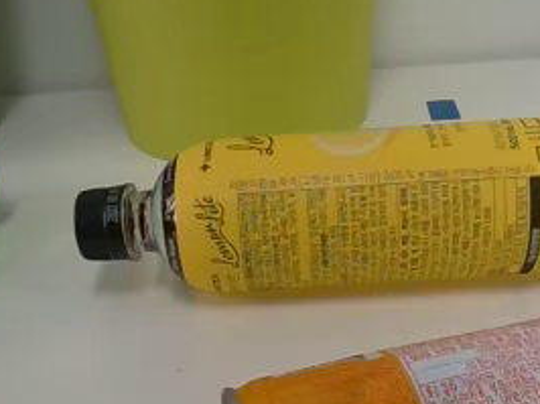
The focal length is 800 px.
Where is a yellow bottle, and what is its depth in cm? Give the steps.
Pixel: (496, 197)
Endpoints: (331, 134), (342, 286)
Size in pixels = √((342 - 331)² + (286 - 134)²) = 152 px
Actual size ≈ 6.0 cm
Distance from the camera = focal length × actual size / size in pixels = 800 × 6.0 / 152 = 31.6 cm
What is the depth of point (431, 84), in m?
0.571
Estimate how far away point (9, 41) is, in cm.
59.4
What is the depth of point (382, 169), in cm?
30.3
